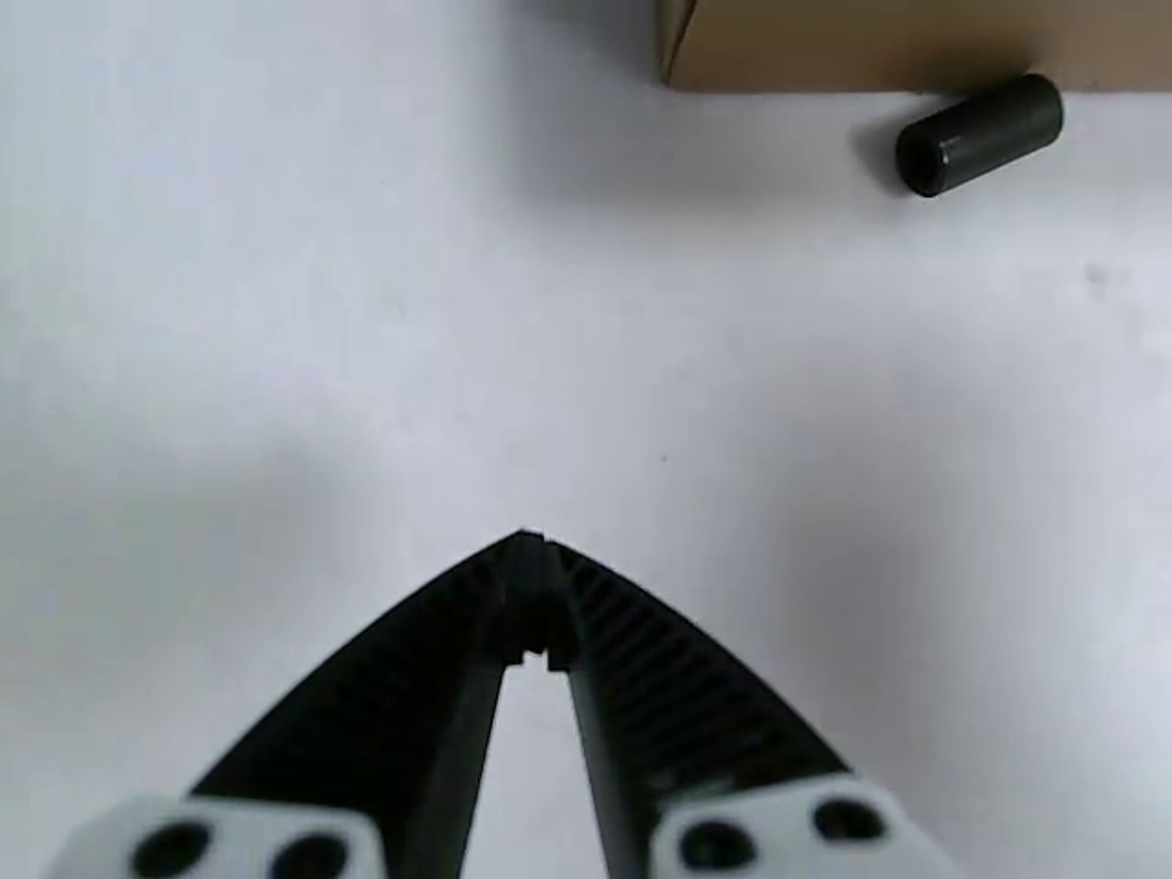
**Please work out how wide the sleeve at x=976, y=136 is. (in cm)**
1.8 cm

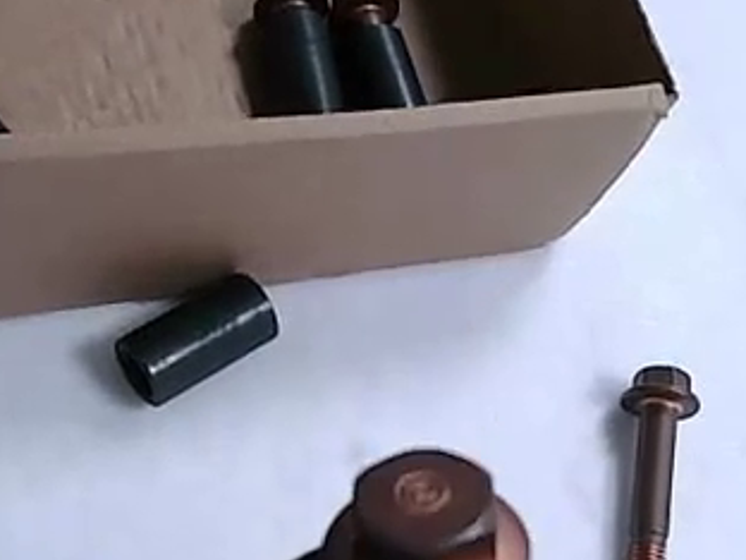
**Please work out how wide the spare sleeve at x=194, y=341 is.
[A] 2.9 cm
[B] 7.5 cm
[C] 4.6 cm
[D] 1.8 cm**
D

